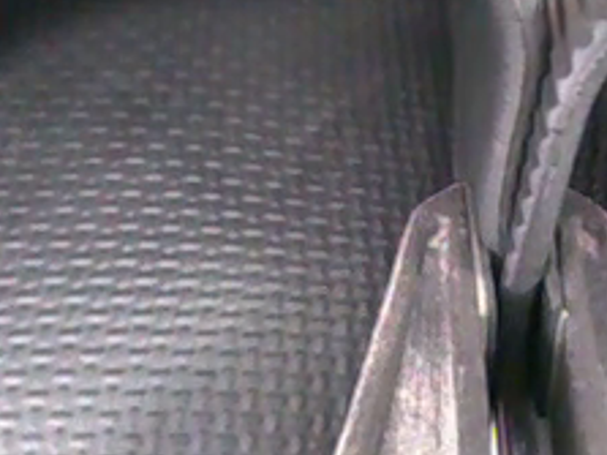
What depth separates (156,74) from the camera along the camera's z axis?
173 millimetres

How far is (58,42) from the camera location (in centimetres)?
17.6

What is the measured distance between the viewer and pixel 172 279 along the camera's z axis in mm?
155

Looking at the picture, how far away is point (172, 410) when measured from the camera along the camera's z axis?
145 millimetres

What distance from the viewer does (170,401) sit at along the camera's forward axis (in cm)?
14.6

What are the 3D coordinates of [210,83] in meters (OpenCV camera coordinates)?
(-0.016, -0.027, 0.171)

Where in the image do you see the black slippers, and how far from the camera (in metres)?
(123, 320), 0.153 metres

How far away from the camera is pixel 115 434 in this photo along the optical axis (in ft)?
0.476

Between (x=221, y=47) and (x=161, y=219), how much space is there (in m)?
0.036

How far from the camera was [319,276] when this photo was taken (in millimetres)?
150

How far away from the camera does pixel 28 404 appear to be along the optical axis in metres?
0.149

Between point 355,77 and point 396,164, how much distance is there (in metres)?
0.020

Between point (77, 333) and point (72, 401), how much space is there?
0.011m

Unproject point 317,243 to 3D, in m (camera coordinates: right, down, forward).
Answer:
(0.003, 0.003, 0.153)

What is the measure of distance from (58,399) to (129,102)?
2.18 inches
